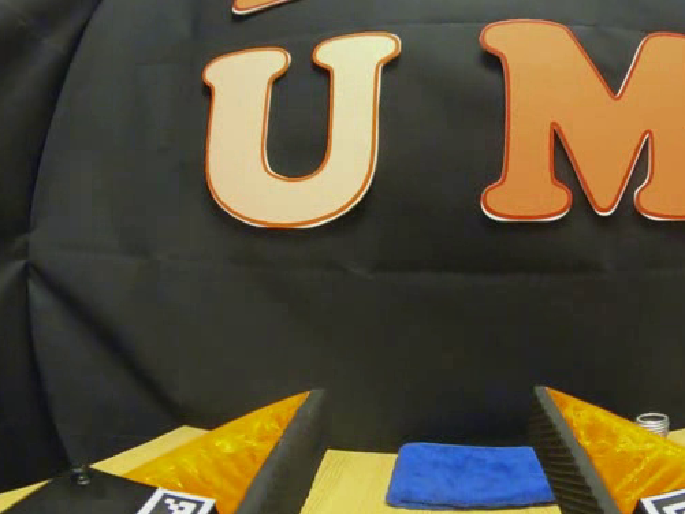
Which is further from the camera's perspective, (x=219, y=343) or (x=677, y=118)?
(x=219, y=343)

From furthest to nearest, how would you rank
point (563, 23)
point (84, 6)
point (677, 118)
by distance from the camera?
point (84, 6) > point (563, 23) > point (677, 118)

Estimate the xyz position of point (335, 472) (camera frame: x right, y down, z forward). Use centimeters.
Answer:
(-2.4, 35.2, 56.2)

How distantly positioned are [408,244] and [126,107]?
0.544m

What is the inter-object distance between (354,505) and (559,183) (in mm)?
530

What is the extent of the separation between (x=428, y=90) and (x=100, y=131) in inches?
21.97

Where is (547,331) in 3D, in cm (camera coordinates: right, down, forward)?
(26.4, 11.8, 52.3)

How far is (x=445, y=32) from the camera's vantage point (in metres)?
0.550

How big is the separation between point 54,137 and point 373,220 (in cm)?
61.7

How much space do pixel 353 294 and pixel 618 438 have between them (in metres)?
0.505

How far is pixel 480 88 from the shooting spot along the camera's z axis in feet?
1.743

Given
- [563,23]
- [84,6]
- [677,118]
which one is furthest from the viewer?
[84,6]

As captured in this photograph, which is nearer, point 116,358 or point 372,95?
point 372,95

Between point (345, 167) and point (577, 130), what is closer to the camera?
point (577, 130)

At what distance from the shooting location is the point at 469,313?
21.81 inches

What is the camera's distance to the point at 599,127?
46.9cm

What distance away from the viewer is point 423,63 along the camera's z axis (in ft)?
1.831

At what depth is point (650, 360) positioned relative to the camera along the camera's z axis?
48.0 cm

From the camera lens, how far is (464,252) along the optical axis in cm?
54.9

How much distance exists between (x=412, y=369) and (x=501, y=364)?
122mm

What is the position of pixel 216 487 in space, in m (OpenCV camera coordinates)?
(-0.034, 0.065, 0.092)

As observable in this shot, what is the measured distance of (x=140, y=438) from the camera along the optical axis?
2.234 feet

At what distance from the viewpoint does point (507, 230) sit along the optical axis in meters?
0.528
